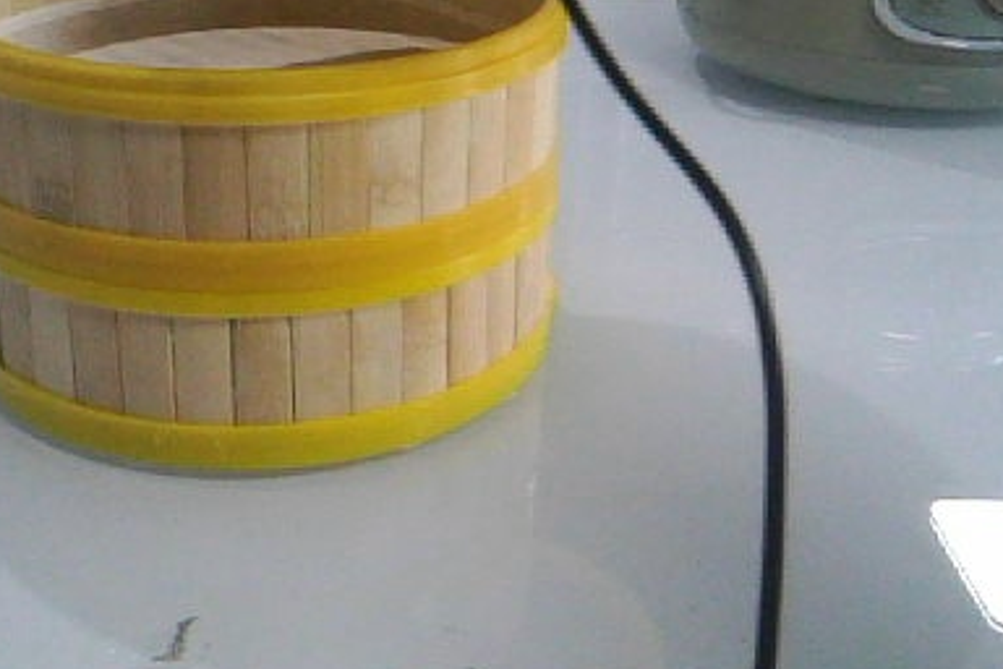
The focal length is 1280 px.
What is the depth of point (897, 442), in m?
0.420
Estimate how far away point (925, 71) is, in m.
0.656
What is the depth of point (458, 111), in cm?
38.0
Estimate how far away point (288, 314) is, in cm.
38.3
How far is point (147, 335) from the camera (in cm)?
38.7
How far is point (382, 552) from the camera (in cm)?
37.1
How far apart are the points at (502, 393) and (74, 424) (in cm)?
14.5
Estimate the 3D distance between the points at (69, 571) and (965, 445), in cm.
28.6
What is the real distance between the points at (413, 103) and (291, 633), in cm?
15.1
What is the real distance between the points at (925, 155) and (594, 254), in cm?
22.8
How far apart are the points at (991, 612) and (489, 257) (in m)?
0.171
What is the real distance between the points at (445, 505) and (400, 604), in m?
0.047
